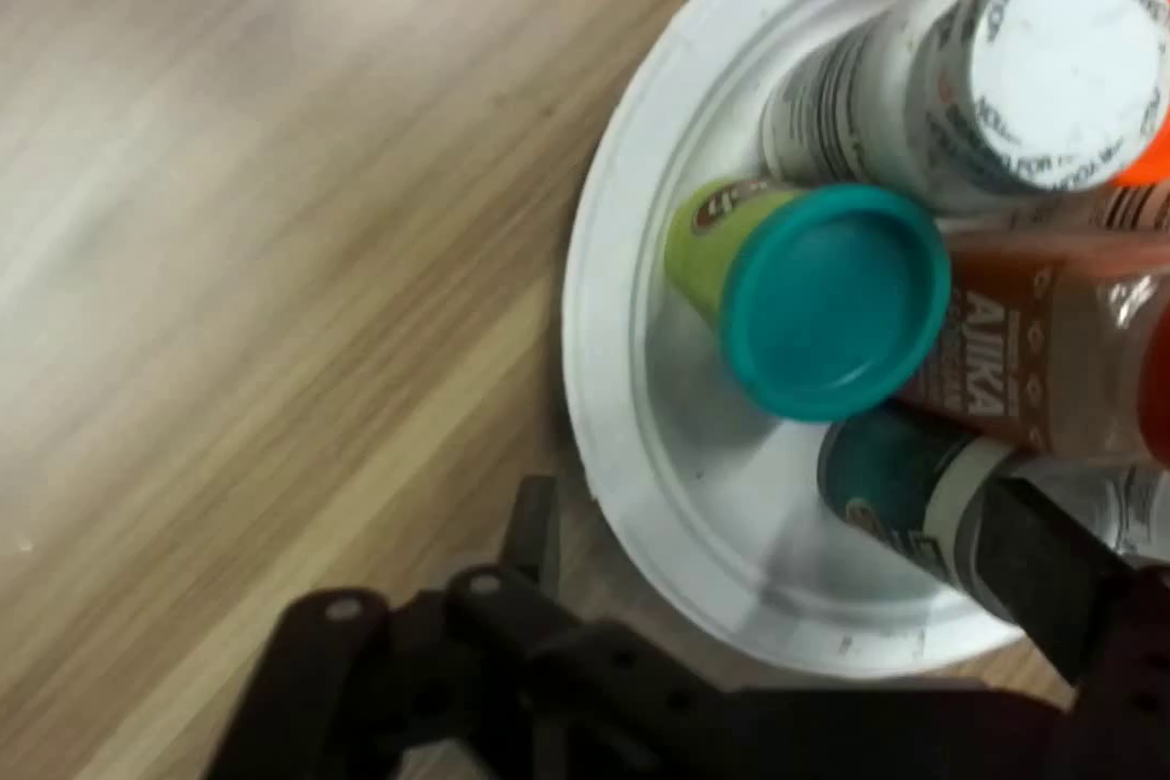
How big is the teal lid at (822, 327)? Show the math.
Real size ~ 4.8 cm
Opposite edges: (786, 416), (880, 189)
Apparent size = sqrt((880 - 786)**2 + (416 - 189)**2) = 246 px
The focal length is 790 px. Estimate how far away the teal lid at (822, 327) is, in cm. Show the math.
Distance from the camera = focal length * real size / apparent size = 790 * 4.8 / 246 = 15.4 cm
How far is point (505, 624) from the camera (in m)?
0.105
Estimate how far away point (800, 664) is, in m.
0.229
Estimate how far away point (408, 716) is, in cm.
11.1
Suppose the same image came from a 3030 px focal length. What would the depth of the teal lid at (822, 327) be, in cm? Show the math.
Distance from the camera = focal length * real size / apparent size = 3030 * 4.8 / 246 = 59.1 cm
